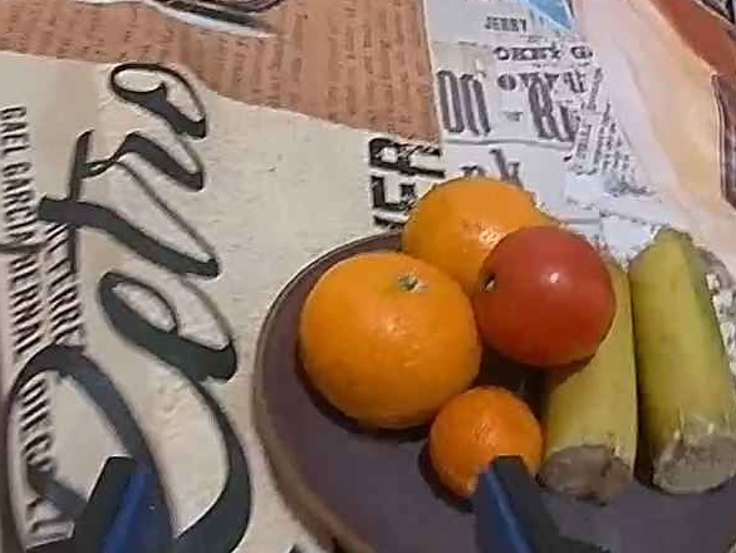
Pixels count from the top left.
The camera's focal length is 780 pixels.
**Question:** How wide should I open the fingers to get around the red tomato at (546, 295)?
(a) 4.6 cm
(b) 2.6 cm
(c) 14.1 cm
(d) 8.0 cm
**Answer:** a

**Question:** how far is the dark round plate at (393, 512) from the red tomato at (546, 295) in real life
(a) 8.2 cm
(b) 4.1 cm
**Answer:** a

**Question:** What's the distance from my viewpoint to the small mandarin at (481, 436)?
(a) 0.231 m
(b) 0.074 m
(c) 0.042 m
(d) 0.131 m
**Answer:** a

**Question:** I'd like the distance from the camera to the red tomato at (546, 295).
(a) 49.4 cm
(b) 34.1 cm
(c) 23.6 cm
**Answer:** c

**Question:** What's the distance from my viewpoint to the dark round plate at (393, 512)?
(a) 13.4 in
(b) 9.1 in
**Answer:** b

